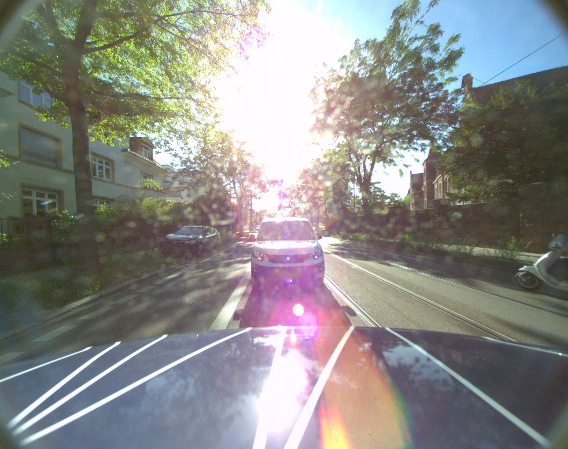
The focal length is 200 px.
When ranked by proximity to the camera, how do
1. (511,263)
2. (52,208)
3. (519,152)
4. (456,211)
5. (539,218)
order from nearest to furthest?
(511,263) → (539,218) → (456,211) → (52,208) → (519,152)

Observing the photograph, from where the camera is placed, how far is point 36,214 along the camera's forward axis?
11.2 m

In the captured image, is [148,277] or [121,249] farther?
[121,249]

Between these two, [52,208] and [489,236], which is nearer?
[489,236]

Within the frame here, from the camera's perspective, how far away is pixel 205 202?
1077 inches

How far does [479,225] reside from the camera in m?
10.2

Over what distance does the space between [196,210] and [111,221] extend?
17.1m

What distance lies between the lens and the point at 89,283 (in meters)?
5.19

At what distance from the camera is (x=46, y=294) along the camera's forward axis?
163 inches

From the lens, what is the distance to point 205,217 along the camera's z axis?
2768cm

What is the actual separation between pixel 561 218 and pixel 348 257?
7.57 metres

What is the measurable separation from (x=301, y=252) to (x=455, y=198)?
18.6 meters

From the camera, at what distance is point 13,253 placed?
6.24 m

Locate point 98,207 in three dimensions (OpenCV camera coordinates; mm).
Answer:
(-12746, -1280, 13655)

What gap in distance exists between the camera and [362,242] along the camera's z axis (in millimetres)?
15534

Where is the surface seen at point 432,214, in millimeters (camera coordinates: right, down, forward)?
(9703, -800, 13105)

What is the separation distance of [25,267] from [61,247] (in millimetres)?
1192

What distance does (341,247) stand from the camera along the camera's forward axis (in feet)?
46.0

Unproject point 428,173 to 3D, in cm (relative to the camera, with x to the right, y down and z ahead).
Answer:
(3977, -1484, 5527)

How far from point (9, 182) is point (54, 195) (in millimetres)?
2201

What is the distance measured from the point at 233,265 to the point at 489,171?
16011 mm

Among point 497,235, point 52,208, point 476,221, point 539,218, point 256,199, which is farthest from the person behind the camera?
point 256,199

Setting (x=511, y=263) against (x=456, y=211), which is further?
(x=456, y=211)
